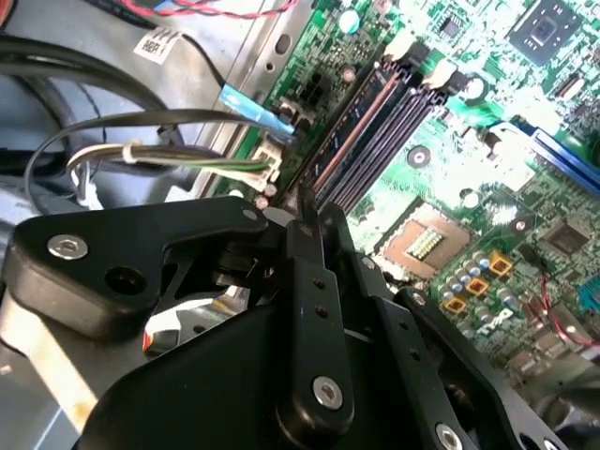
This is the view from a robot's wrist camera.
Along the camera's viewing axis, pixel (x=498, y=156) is 18 cm out.
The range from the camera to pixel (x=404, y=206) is 20 cm.
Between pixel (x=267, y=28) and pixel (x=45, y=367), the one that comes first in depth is pixel (x=45, y=367).
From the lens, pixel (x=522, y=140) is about 17 cm away.
